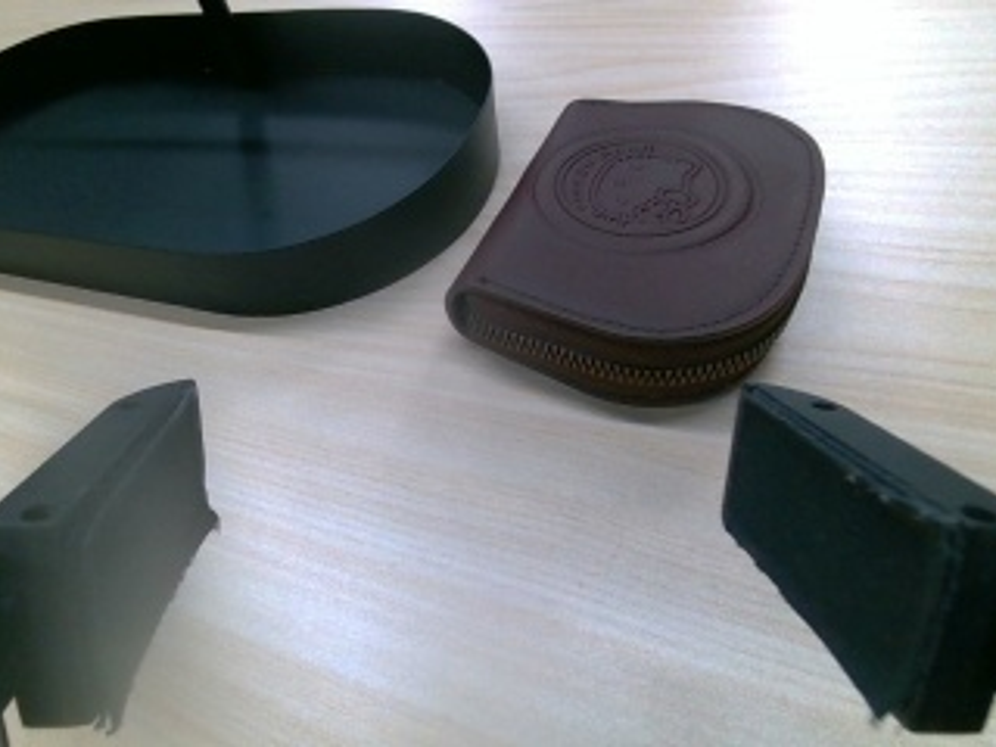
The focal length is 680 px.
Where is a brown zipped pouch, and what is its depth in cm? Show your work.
Pixel: (655, 238)
Edge pixels: (522, 177), (792, 312)
Size in pixels = √((792 − 522)² + (312 − 177)²) = 302 px
Real size ≈ 8.4 cm
Depth = focal length × real size / size in pixels = 680 × 8.4 / 302 = 18.9 cm
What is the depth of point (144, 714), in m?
0.16
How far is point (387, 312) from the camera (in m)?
0.22
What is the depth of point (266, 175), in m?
0.28
